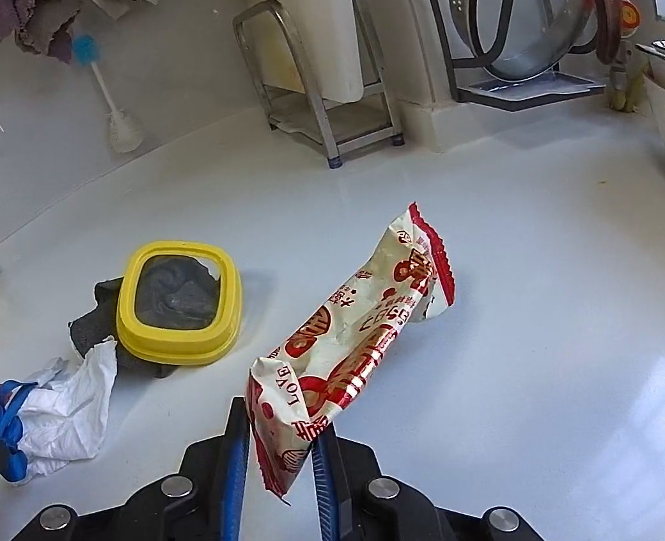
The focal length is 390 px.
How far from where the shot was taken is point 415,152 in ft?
1.16

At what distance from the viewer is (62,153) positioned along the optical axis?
17.22 inches

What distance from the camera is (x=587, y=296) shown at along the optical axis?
0.581ft

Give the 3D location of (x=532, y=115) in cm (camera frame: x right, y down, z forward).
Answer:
(21.3, -16.7, 35.5)

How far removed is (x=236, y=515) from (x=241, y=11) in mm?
550

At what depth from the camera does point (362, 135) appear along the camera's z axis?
36.0 centimetres

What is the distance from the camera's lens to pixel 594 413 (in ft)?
0.42

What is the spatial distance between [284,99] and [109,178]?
0.877ft

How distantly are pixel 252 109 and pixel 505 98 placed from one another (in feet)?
1.17

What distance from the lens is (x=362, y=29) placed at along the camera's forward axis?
0.967 feet

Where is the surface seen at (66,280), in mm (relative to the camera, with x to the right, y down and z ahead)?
(-272, 3, 339)

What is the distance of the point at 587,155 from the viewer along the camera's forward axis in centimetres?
29.3

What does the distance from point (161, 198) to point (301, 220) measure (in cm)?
22.9

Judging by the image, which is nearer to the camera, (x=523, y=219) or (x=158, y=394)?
(x=158, y=394)

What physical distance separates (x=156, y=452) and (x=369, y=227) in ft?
0.63

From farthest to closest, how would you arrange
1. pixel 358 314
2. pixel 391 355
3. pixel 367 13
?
1. pixel 367 13
2. pixel 391 355
3. pixel 358 314

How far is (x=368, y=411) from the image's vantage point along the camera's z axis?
0.16 metres

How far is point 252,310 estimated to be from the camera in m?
0.23

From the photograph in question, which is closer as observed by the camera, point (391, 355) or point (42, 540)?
point (42, 540)

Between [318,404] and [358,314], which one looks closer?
[318,404]

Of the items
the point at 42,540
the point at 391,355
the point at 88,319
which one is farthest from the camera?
the point at 88,319

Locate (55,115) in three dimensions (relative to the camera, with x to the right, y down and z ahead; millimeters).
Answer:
(-360, -227, 409)
